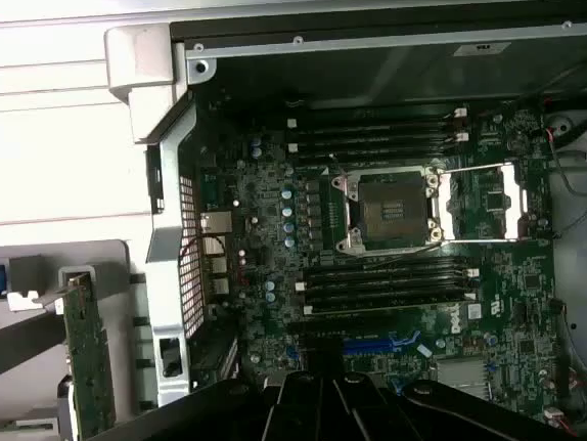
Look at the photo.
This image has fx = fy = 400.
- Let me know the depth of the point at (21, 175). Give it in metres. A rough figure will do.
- 0.37 metres, roughly.
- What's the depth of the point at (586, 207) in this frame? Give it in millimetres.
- The camera is 370 millimetres from the point at (586, 207).
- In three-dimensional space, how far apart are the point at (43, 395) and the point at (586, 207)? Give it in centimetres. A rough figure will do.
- ~53 centimetres
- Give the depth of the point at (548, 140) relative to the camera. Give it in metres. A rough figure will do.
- 0.35 metres from the camera.
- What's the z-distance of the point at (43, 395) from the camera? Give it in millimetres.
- 365 millimetres from the camera.
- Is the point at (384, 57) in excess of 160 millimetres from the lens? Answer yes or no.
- yes
